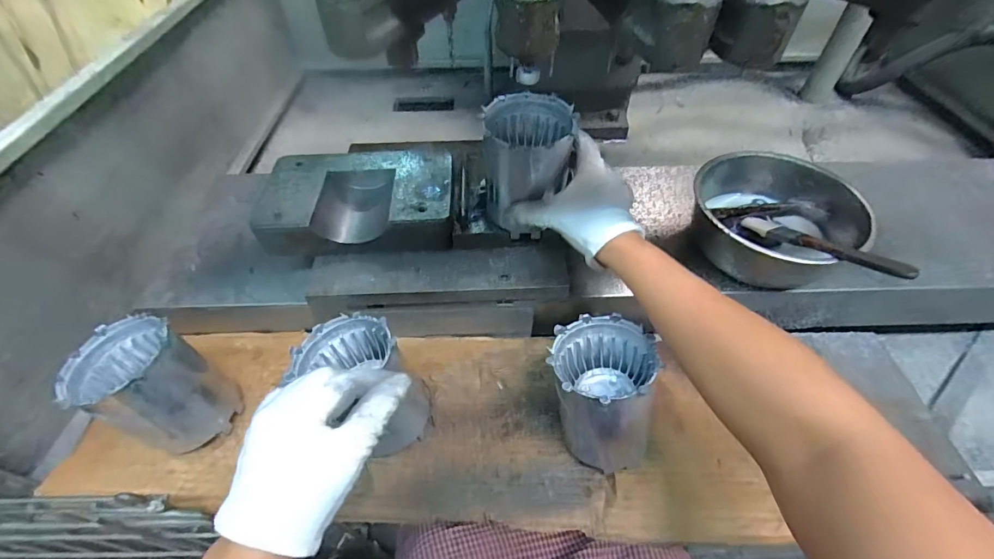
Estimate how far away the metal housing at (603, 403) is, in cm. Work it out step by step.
Opposite edges: (604, 315), (604, 473)
True size ≈ 15.5 cm
Apparent size = 473 − 315 = 158 px
Focal length ≈ 430 px
Depth = focal length × true size ÷ apparent size = 430 × 15.5 ÷ 158 = 42.2 cm
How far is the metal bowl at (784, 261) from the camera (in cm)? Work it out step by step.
Opposite edges: (691, 220), (875, 220)
True size ≈ 22.5 cm
Apparent size = 875 − 691 = 184 px
Depth = focal length × true size ÷ apparent size = 430 × 22.5 ÷ 184 = 52.6 cm
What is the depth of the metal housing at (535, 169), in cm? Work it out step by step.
Opposite edges: (531, 92), (532, 235)
True size ≈ 15.5 cm
Apparent size = √((532 − 531)² + (235 − 92)²) = 143 px
Depth = focal length × true size ÷ apparent size = 430 × 15.5 ÷ 143 = 46.6 cm
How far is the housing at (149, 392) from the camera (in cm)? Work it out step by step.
Opposite edges: (70, 355), (232, 426)
True size ≈ 17.7 cm
Apparent size = √((232 − 70)² + (426 − 355)²) = 177 px
Depth = focal length × true size ÷ apparent size = 430 × 17.7 ÷ 177 = 43.0 cm
